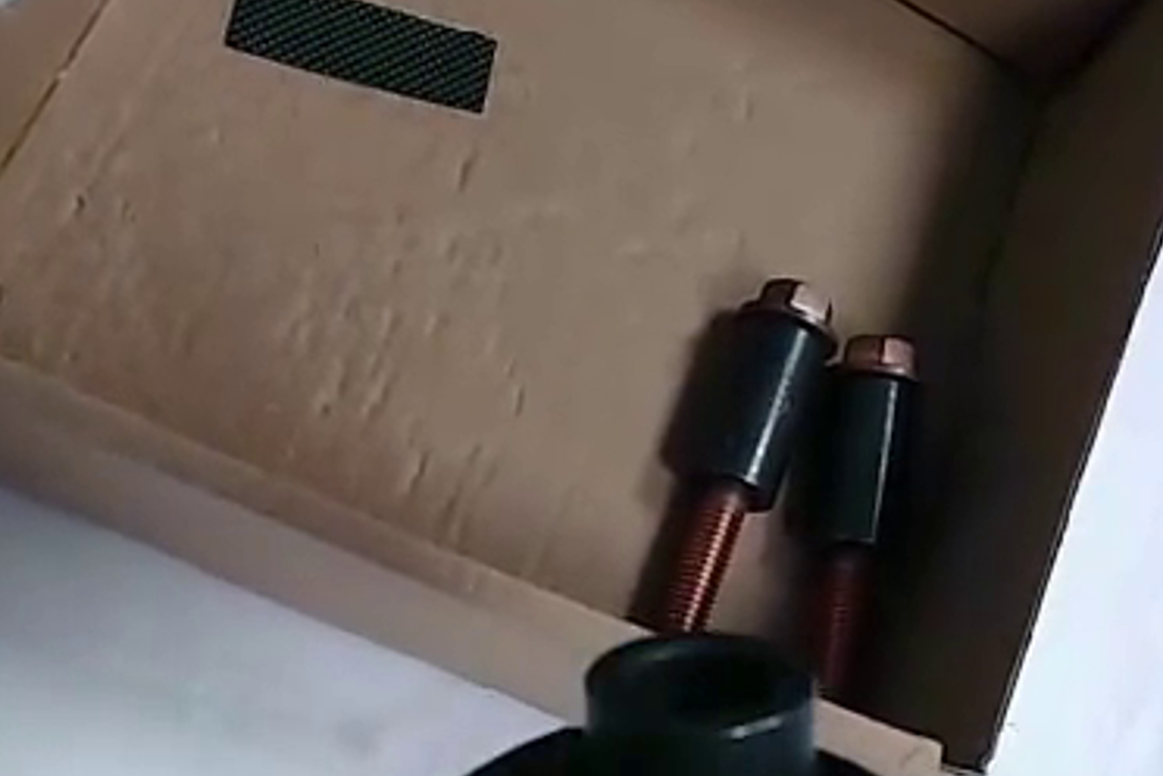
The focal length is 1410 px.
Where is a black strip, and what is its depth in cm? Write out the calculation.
Pixel: (361, 45)
Edge pixels: (232, 5), (490, 80)
Span in pixels = √((490 − 232)² + (80 − 5)²) = 269 px
True span ≈ 5.0 cm
Depth = focal length × true span / span in pixels = 1410 × 5.0 / 269 = 26.2 cm
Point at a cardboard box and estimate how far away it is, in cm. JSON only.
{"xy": [1095, 305], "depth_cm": 25.3}
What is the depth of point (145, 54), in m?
0.267
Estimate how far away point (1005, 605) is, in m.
0.232
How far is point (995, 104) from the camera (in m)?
0.315
